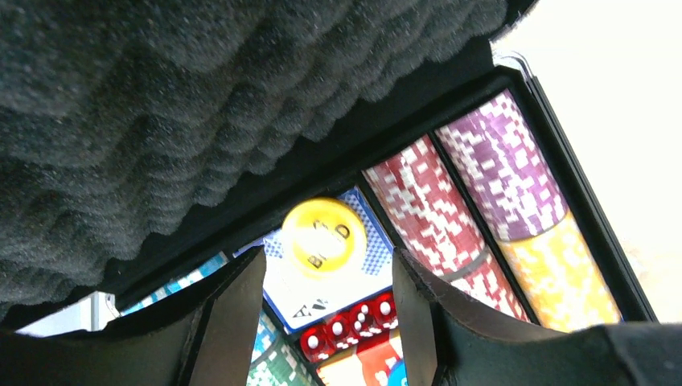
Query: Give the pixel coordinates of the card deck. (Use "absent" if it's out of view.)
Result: (293, 297)
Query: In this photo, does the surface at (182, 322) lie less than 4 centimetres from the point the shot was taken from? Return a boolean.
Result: False
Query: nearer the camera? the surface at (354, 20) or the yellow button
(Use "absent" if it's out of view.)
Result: The surface at (354, 20).
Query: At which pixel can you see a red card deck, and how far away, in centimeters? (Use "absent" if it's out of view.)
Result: absent
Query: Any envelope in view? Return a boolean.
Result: False
